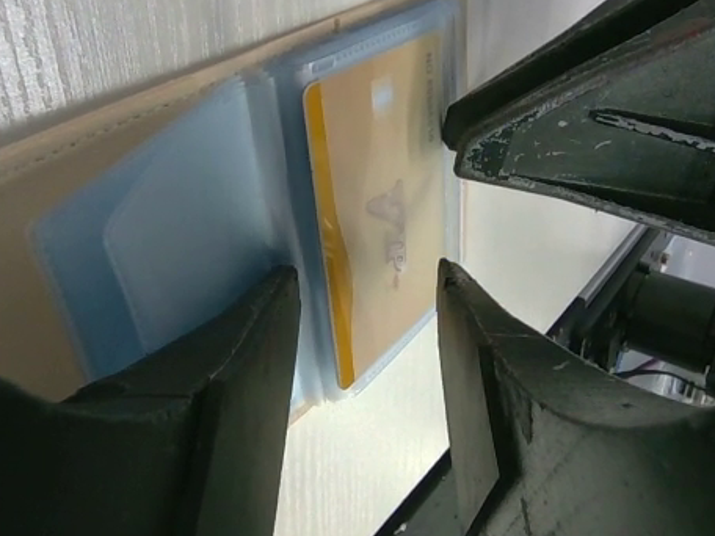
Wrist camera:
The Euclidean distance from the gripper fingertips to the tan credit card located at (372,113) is 4.1 cm.
